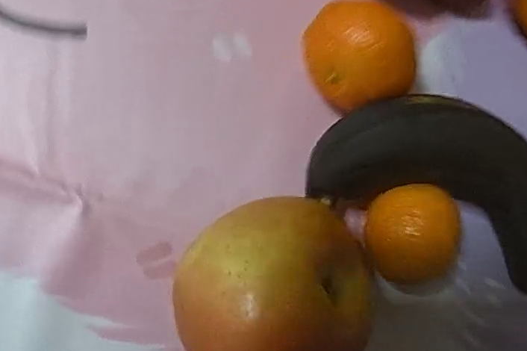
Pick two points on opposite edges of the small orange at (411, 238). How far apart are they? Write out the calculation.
Physical size ≈ 3.7 cm
Endpoints: (405, 185), (418, 286)
Size in pixels = √((418 - 405)² + (286 - 185)²) = 102 px
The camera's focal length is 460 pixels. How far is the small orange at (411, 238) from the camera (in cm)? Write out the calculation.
Depth = focal length · physical size / size in pixels = 460 · 3.7 / 102 = 16.7 cm
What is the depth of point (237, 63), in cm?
17.6
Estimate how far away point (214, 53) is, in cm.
17.4
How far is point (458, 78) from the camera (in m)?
0.20
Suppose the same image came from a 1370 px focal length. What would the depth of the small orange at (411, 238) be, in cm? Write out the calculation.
Depth = focal length · physical size / size in pixels = 1370 · 3.7 / 102 = 49.7 cm
